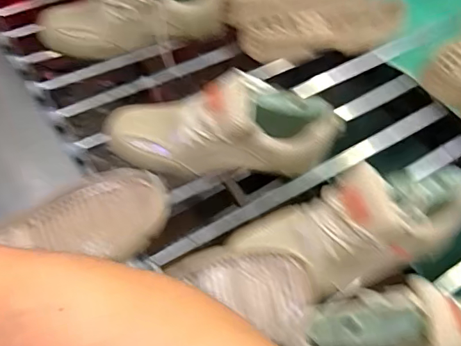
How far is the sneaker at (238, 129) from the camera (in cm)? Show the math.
Edge pixels: (104, 125), (344, 122)
Actual size across the line of sight ~ 29.8 cm
Apparent size = sqrt((344 - 104)**2 + (125 - 122)**2) = 240 px
Focal length ~ 430 px
Distance = focal length * actual size / apparent size = 430 * 29.8 / 240 = 53.4 cm
